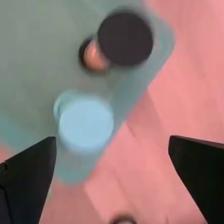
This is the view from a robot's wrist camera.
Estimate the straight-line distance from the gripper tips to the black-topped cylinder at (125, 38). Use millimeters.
89 millimeters

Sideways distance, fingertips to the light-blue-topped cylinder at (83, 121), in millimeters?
21 millimeters left

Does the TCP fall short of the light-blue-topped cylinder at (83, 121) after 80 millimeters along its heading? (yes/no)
no

